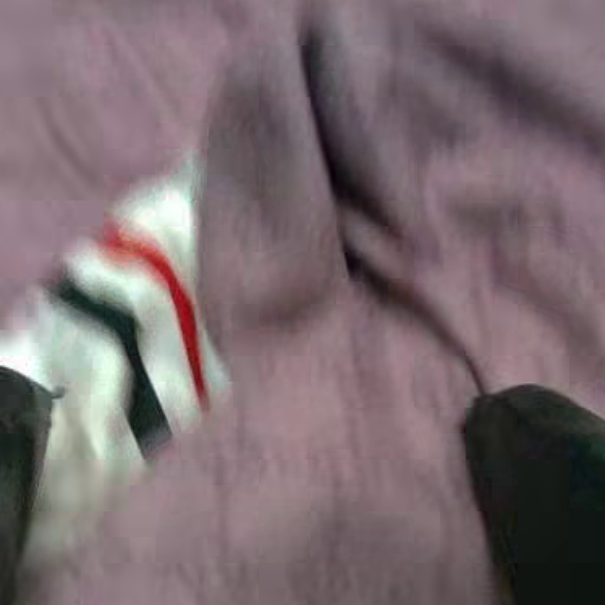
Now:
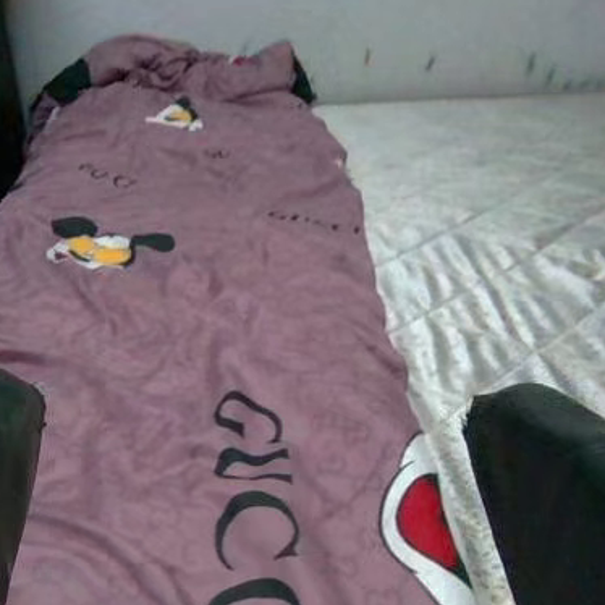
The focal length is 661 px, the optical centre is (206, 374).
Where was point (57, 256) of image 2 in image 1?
out of view
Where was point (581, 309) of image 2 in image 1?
out of view
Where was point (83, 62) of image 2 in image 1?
out of view
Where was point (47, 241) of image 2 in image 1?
out of view
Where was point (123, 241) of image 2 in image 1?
out of view
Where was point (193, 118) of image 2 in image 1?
out of view
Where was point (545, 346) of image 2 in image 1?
out of view
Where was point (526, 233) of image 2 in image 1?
out of view
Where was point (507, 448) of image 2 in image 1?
on the gripper
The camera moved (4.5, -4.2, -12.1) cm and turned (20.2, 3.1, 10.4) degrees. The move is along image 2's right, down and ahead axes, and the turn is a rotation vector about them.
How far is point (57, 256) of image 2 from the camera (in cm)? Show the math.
In image 1: out of view, so can't triangulate
Depth by eye ≈ 64.3 cm
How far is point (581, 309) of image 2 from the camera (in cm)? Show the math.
In image 1: out of view, so can't triangulate
Depth by eye ≈ 55.0 cm
